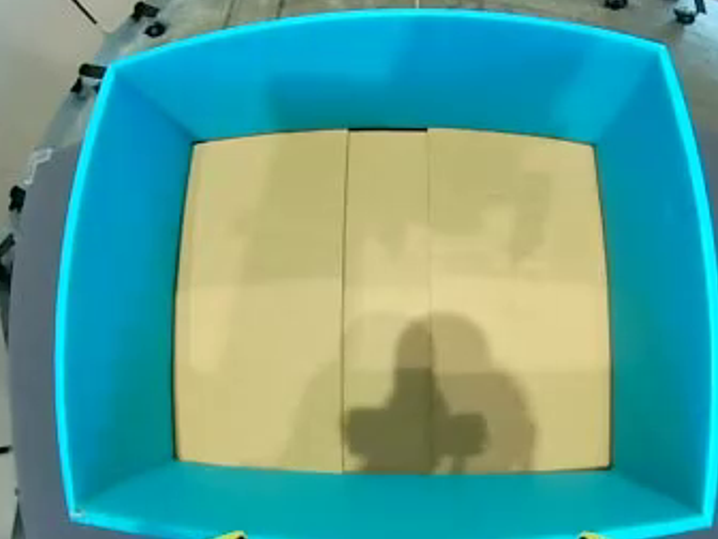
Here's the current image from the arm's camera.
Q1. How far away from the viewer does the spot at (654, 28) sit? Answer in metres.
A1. 1.284 m

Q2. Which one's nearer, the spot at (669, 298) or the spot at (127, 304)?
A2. the spot at (669, 298)

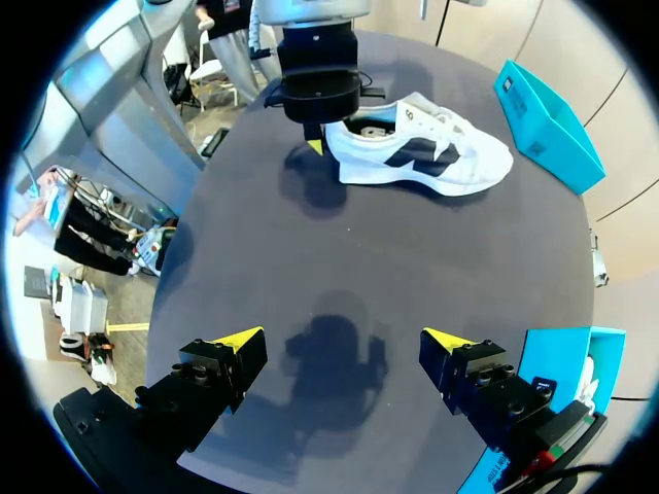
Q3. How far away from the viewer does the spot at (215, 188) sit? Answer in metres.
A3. 0.321 m

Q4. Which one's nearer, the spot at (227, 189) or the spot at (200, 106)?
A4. the spot at (227, 189)

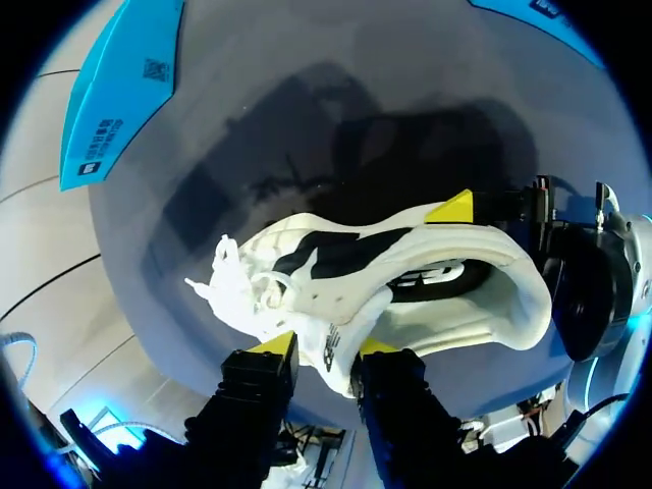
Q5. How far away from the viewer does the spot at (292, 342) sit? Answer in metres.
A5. 0.101 m

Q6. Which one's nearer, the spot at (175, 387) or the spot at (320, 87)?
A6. the spot at (320, 87)

